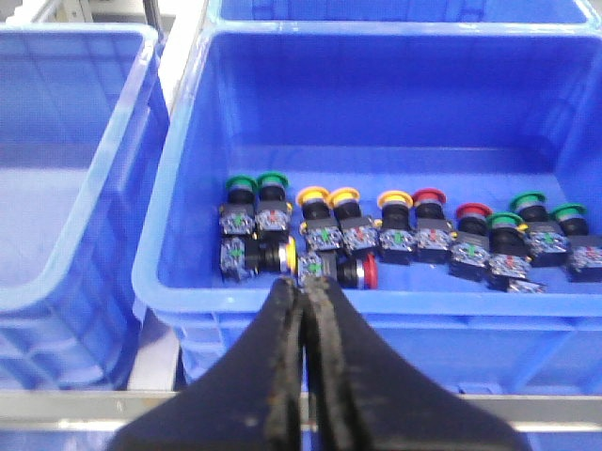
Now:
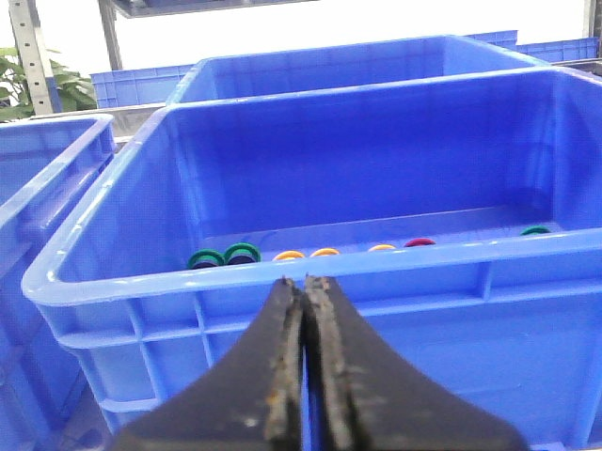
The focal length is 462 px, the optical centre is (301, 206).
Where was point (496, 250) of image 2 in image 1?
[485, 302]
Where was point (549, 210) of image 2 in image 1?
[553, 163]
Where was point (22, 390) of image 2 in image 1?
[113, 311]
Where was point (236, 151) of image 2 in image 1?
[274, 77]
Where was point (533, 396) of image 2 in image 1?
[486, 362]
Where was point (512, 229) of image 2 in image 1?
[514, 178]
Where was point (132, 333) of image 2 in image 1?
[211, 319]
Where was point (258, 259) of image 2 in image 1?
[286, 186]
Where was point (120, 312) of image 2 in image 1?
[206, 309]
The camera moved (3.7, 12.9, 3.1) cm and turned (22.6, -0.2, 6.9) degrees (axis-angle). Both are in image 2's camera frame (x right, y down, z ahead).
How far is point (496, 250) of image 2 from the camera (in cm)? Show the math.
Same point in image 1: (485, 302)
Lens distortion: small
Without the rotation = (485, 302) rotated by (-22.6, 0.2, -6.9) degrees = (543, 492)
Parallax in y = 492 - 250 = 242 px
Pixels from centre = 492 - 206 = 286 px
Depth = (focal length * move down - pixels from centre * move ahead) / parallax = (462 * 12.9 - 286 * 3.1) / 242 = (5959.8 - 886.6) / 242 = 5073.2 / 242 = 21.0 cm
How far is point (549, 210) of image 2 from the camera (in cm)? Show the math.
Same point in image 1: (553, 163)
Lens distortion: small
Without the rotation = (553, 163) rotated by (-22.6, 0.2, -6.9) degrees = (567, 317)
Parallax in y = 317 - 210 = 107 px
Pixels from centre = 317 - 206 = 111 px
Depth = (focal length * move down - pixels from centre * move ahead) / parallax = (462 * 12.9 - 111 * 3.1) / 107 = (5959.8 - 344.1) / 107 = 5615.7 / 107 = 52.5 cm
